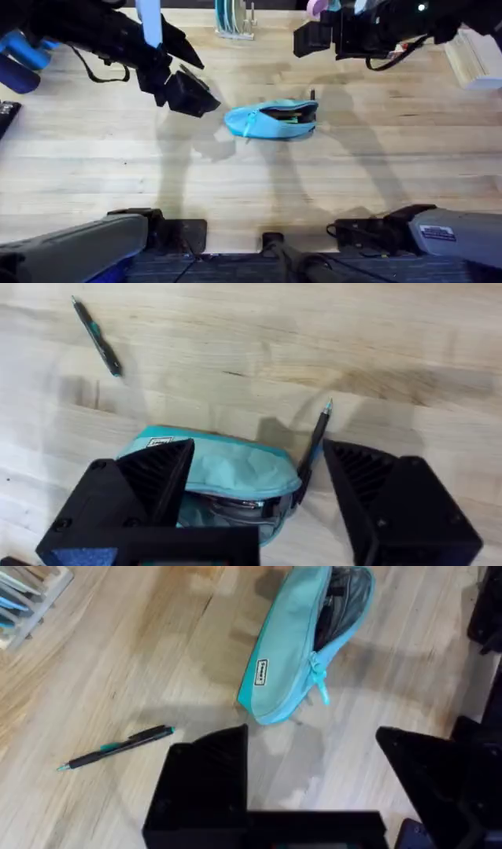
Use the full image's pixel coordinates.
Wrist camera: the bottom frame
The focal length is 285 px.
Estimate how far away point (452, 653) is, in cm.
44.6
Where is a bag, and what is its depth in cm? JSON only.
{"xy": [303, 641], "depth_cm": 32.1}
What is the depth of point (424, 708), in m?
0.43
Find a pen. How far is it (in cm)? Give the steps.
Location: (118, 748)
Edges: (58, 767), (173, 727)
Size in the image = √((173 − 58)² + (767 − 727)²) = 122 px
Actual size ≈ 14.7 cm
Distance = focal length × actual size / size in the image = 285 × 14.7 / 122 = 34.3 cm
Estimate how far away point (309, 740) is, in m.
0.40
